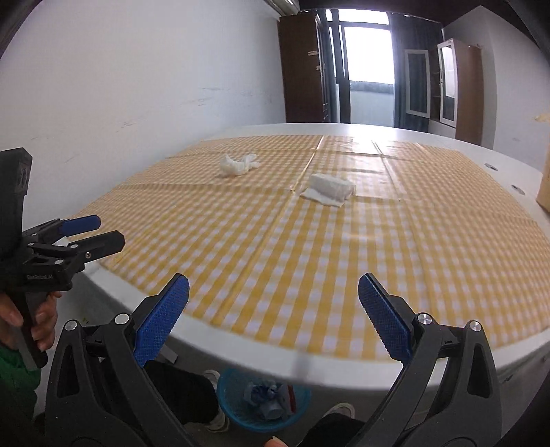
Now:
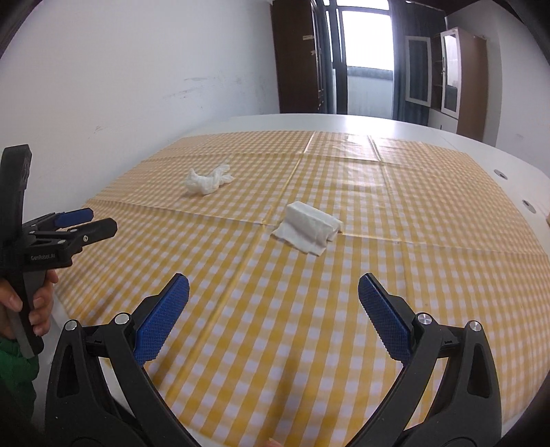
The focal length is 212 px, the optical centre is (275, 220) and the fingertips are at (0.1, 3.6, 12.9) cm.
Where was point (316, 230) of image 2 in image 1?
[336, 189]
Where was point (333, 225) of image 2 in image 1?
[349, 185]
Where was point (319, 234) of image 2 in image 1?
[338, 192]
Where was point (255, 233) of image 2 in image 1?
[287, 195]
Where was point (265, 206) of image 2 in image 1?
[291, 181]
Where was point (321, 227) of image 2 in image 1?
[340, 187]
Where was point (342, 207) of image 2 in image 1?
[353, 181]
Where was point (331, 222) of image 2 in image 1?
[347, 183]
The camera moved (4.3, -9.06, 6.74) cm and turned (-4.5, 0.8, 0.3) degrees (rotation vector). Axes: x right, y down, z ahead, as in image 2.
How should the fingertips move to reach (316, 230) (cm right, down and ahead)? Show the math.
Match in image 1: (336, 189)
Lens distortion: small
Corrected for the turn = (336, 189) rotated by (4.5, -0.8, -0.3) degrees = (333, 172)
Shift in y = 172 - 230 = -58 px
Pixels from centre = 172 - 220 = -48 px
Depth = (focal length * move down - pixels from centre * move ahead) / shift = (212 * (-9.06) - (-48) * 6.74) / (-58) = (-1920.72 - (-323.52)) / (-58) = -1597.2 / (-58) = 27.5 cm
Right of the camera = (x - centre x) * depth / focal length = (316 - 275) * 27.5 / 212 = 5.3 cm
Down from the camera = (y - centre y) * depth / focal length = (230 - 220) * 27.5 / 212 = 1.3 cm
Offset = (right, down, depth) - fingertips = (5.3, 1.3, 27.5) - (0.1, 3.6, 12.9) = (5.2, -2.3, 14.6) cm
If I closed now, would that point be between the fingertips? no
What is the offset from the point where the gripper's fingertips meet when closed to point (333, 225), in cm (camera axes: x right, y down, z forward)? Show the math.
Match in image 1: (349, 185)
Lens distortion: small
Corrected for the turn = (349, 185) rotated by (4.5, -0.8, -0.3) degrees = (347, 167)
Shift in y = 167 - 225 = -58 px
Pixels from centre = 167 - 220 = -53 px
Depth = (focal length * move down - pixels from centre * move ahead) / shift = (212 * (-9.06) - (-53) * 6.74) / (-58) = (-1920.72 - (-357.22)) / (-58) = -1563.5 / (-58) = 27.0 cm
Right of the camera ~ 7.6 cm
Down from the camera ~ 0.7 cm
Offset = (right, down, depth) - fingertips = (7.6, 0.7, 27.0) - (0.1, 3.6, 12.9) = (7.5, -2.9, 14.1) cm
If I closed now, would that point be between the fingertips? no
